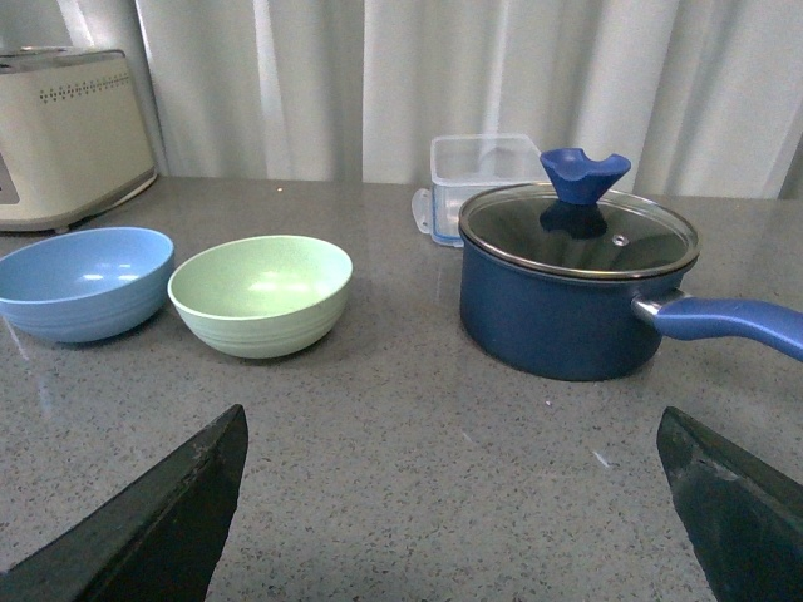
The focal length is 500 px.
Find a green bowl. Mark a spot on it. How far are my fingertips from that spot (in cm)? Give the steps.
Where the fingertips would meet: pixel (441, 419), depth ≈ 10.0 cm
Green bowl: pixel (264, 295), depth ≈ 41.7 cm
Ahead = object depth - fingertip depth = 41.7 - 10.0 = 31.7 cm
Right of the fingertips ≈ -12.3 cm
Down from the fingertips ≈ -3.2 cm
Distance = sqrt(ahead^2 + right^2 + down^2) = sqrt(31.7^2 + (-12.3)^2 + (-3.2)^2) = 34.2 cm
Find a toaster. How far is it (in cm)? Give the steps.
Position in the image: (77, 156)
Edges: (78, 49), (78, 220)
Span in the image = 220 - 49 = 171 px
Physical span ≈ 19.6 cm
Distance = focal length * physical span / span in the image = 500 * 19.6 / 171 = 57.3 cm
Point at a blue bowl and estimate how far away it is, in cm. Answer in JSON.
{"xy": [95, 304], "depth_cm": 33.6}
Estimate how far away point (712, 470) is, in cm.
8.4
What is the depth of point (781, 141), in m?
0.64
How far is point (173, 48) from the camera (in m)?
0.65
